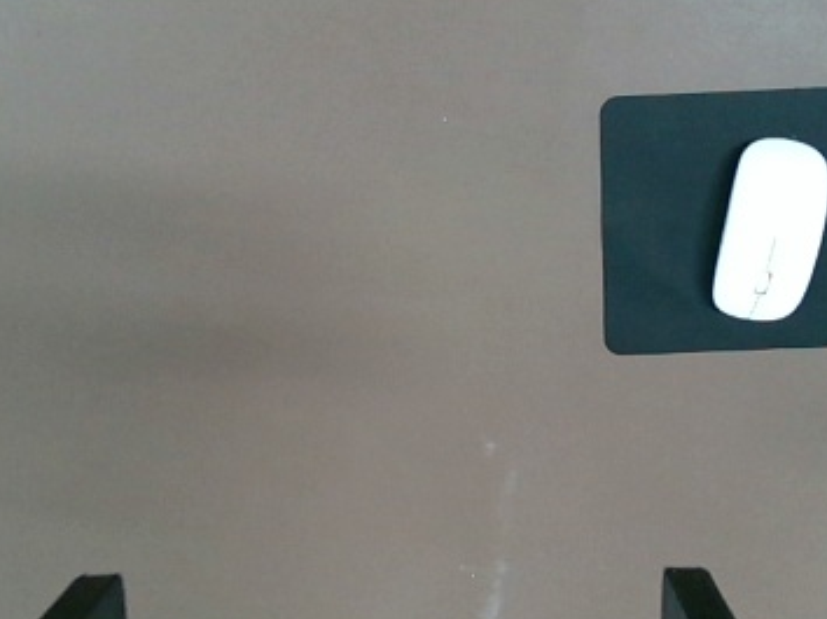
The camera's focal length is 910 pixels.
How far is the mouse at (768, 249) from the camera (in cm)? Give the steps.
Real size ≈ 11.1 cm
Edges: (753, 321), (793, 141)
Size in pixels = √((793 − 753)² + (321 − 141)²) = 184 px
Depth = focal length × real size ÷ size in pixels = 910 × 11.1 ÷ 184 = 54.9 cm
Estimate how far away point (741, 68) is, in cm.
54.1
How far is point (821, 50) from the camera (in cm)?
53.8
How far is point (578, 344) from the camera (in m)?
0.576
